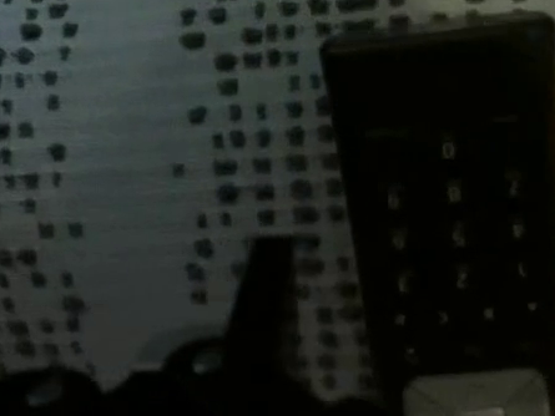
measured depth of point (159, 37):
24.1 cm.
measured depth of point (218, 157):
23.4 cm.
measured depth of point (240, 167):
23.3 cm.
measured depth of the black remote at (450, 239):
19.2 cm.
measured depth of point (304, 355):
24.3 cm.
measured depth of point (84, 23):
25.0 cm.
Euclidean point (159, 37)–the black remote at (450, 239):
9.8 cm.
